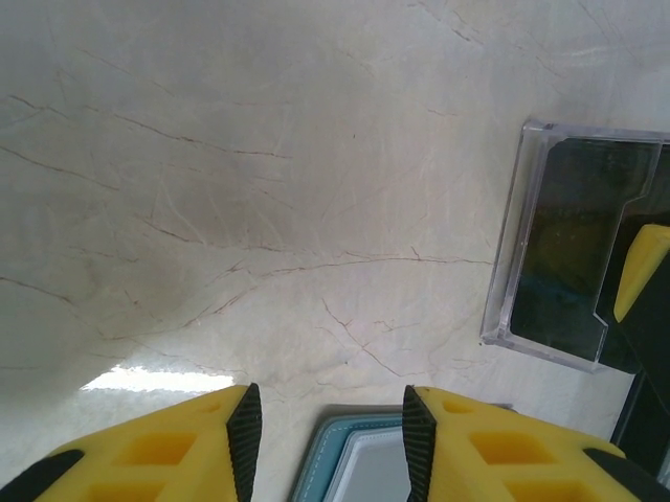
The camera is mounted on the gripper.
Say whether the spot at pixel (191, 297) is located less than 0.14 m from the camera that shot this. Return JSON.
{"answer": true}
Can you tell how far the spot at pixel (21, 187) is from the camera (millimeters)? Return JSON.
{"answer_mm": 80}
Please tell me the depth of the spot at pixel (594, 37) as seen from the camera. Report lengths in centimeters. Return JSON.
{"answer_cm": 19.2}
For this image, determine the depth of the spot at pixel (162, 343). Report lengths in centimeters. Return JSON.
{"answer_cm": 10.6}
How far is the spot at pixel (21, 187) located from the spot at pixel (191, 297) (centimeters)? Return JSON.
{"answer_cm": 4.4}
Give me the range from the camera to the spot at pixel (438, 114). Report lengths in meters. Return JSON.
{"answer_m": 0.144}
